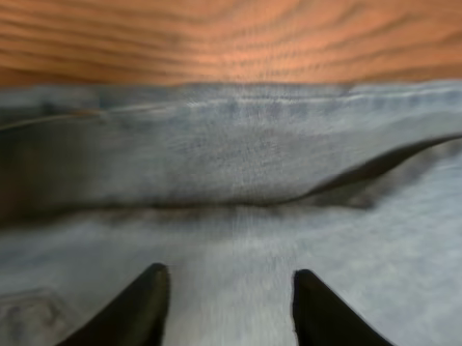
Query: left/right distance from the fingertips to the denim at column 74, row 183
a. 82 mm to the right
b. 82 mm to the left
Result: b. 82 mm to the left
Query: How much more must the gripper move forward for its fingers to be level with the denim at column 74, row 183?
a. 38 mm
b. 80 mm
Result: b. 80 mm
